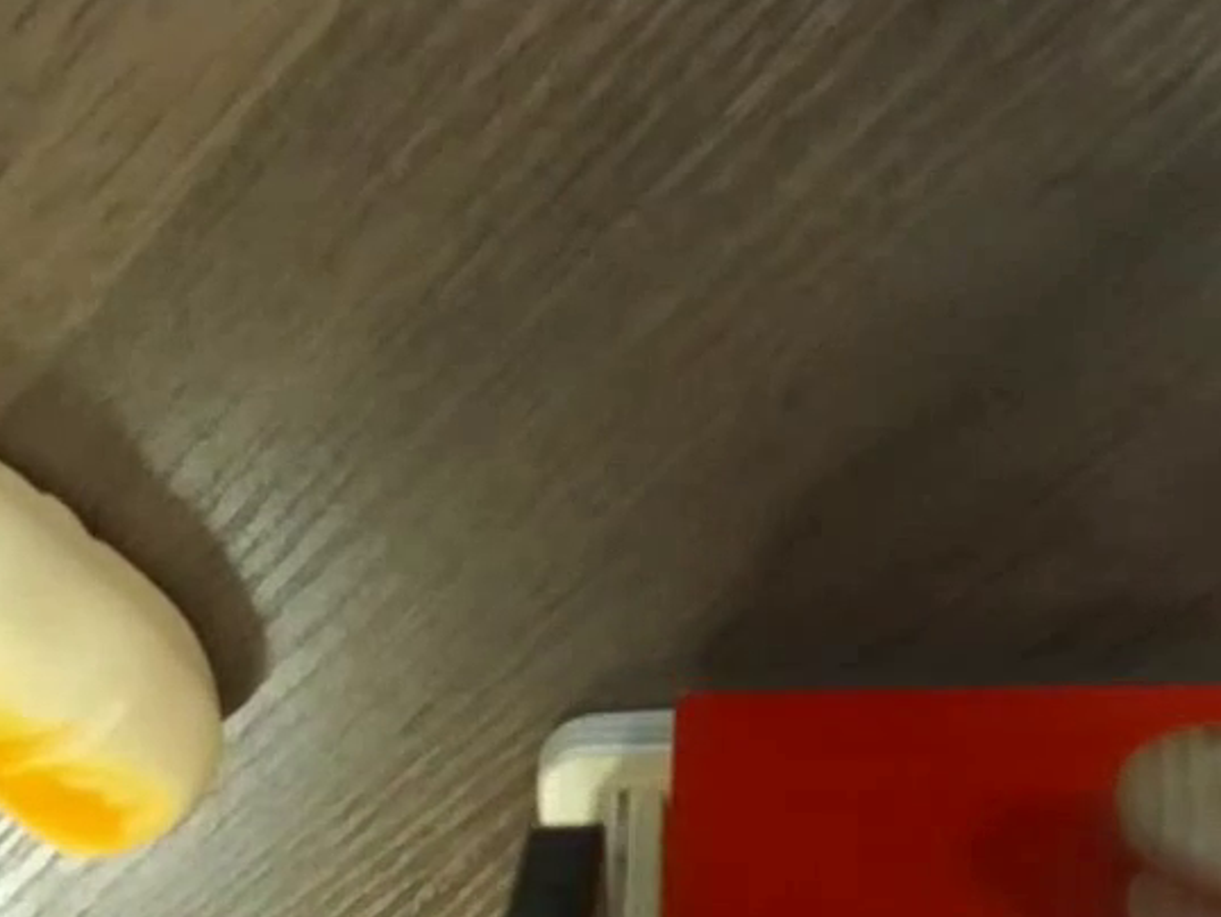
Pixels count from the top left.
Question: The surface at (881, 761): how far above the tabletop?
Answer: 24 mm

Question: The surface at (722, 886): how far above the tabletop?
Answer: 47 mm

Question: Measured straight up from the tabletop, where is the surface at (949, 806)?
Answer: 33 mm

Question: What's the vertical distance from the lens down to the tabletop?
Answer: 182 mm

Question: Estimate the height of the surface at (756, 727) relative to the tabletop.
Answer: 17 mm

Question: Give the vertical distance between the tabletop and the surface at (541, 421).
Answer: 0 mm

